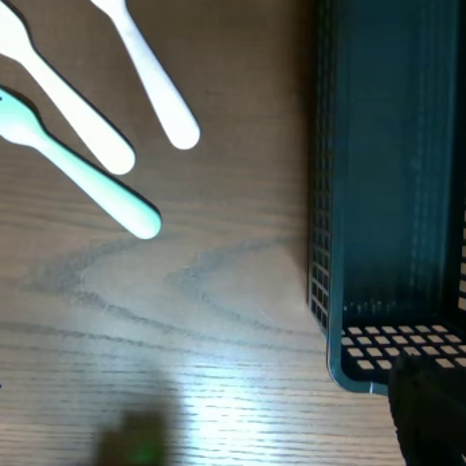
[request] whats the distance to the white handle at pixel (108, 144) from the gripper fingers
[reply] Approximately 0.231 metres.
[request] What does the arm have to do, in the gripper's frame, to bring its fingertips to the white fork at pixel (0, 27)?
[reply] Left by 0.125 metres, then up by 0.063 metres, then forward by 0.248 metres.
